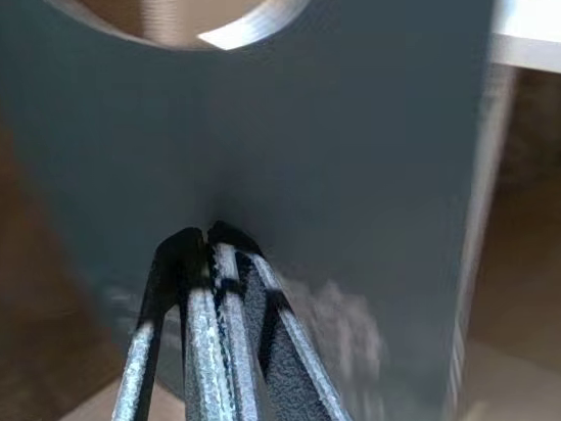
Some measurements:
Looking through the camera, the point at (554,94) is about 1.7 m away.
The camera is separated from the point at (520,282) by 1.6 m.
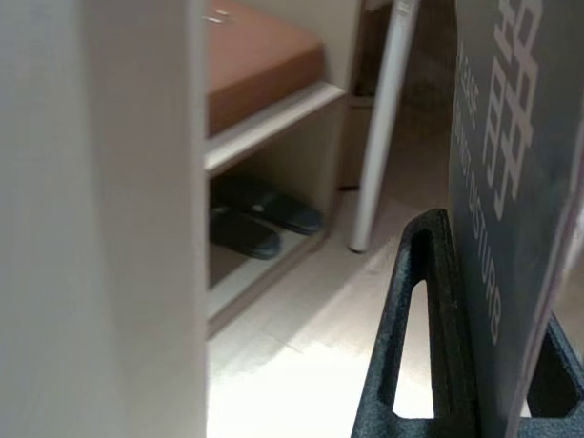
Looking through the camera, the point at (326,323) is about 1.3 m away.
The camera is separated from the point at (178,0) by 0.5 m.
